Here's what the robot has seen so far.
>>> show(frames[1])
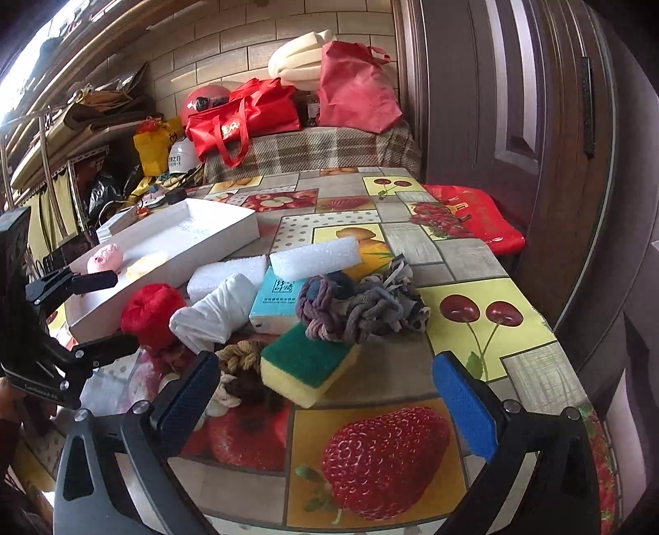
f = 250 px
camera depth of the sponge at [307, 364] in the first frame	6 inches
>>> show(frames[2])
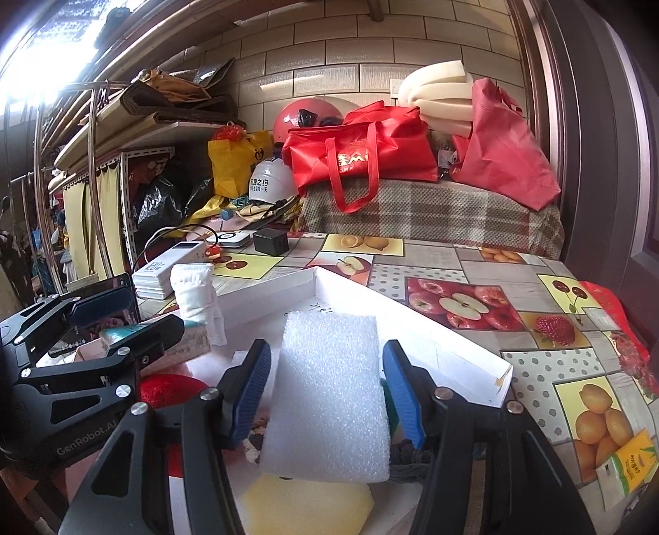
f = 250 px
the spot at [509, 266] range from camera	15 inches
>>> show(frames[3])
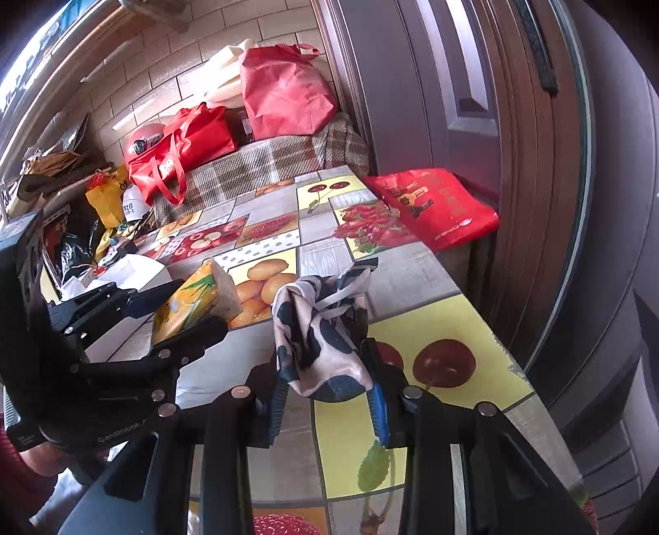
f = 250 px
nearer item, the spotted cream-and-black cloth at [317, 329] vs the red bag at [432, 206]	The spotted cream-and-black cloth
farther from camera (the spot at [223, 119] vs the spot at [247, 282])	The spot at [223, 119]
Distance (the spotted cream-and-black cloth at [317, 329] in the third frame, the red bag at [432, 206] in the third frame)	22 inches
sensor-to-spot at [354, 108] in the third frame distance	26 inches
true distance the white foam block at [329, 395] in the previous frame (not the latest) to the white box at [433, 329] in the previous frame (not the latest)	5 inches
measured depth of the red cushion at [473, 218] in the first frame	23 inches
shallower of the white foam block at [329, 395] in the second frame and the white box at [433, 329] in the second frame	The white foam block
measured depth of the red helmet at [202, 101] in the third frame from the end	28 inches
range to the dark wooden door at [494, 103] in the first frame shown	19 inches
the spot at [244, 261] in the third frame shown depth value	13 inches
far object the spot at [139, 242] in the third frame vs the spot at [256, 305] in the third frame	The spot at [139, 242] in the third frame
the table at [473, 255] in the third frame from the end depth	11 inches
